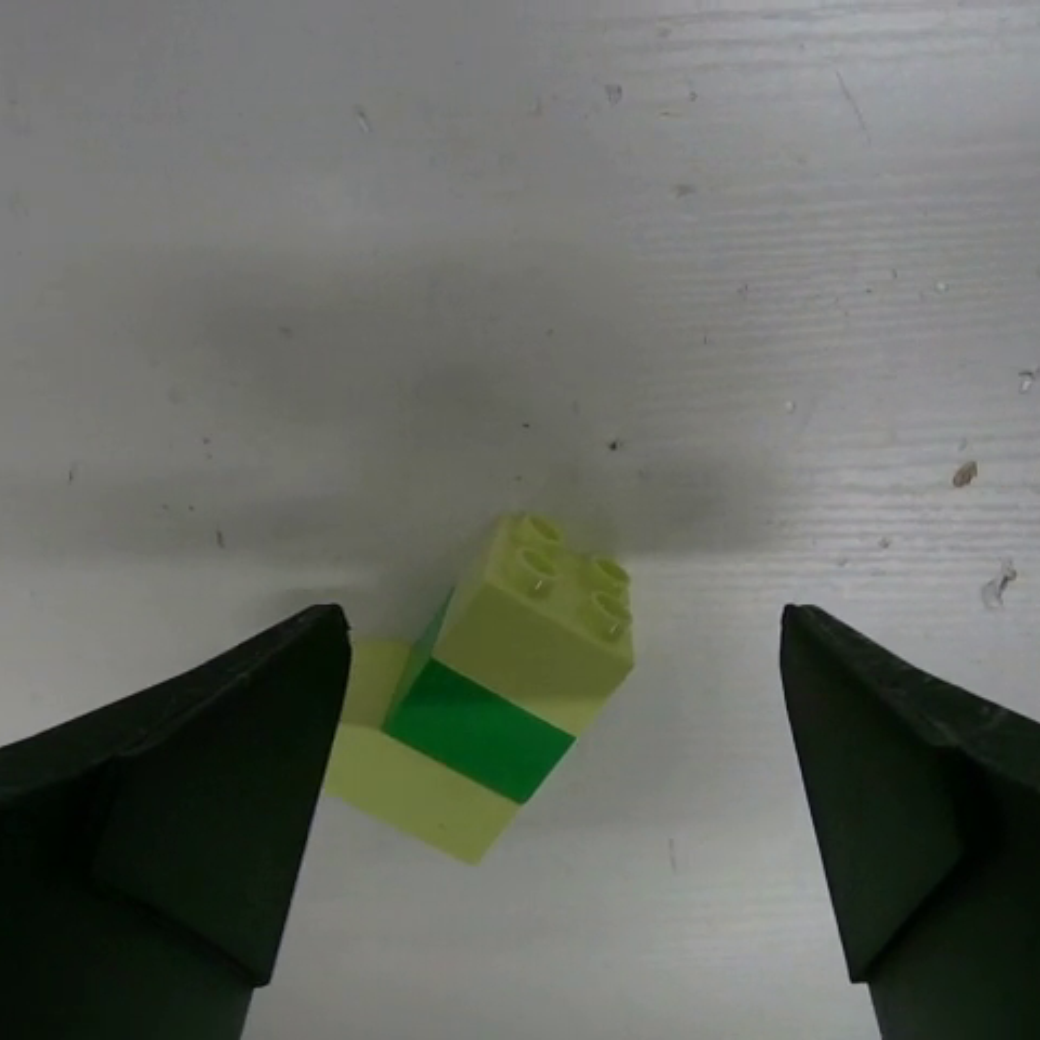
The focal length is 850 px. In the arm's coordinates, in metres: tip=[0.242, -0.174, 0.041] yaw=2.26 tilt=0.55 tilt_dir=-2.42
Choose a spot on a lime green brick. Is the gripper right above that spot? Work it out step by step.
Lime green brick: pixel (534, 629)
Where the gripper would land: (558, 624)
Gap right in the picture ≈ -0.004 m
Gap up in the picture ≈ 0.000 m
Picture right, in the arm's axes = (cos(yaw), sin(yaw)) = (cos(2.26), sin(2.26)) = (-0.636, 0.772)
Picture up, in the arm's axes = (-sin(yaw), cos(yaw)) = (-0.772, -0.636)
Move = gap right × picture right + gap up × picture up = -0.004 × (-0.636, 0.772) + 0.000 × (-0.772, -0.636) = (0.003, -0.003) m
Target = tip + move = (0.242, -0.174) + (0.003, -0.003) = (0.245, -0.177) m
Length of the move = √(0.003² + (-0.003)²) = 0.004 m
Lined up (within 0.02 m)? 0.004 < 0.02, so yes
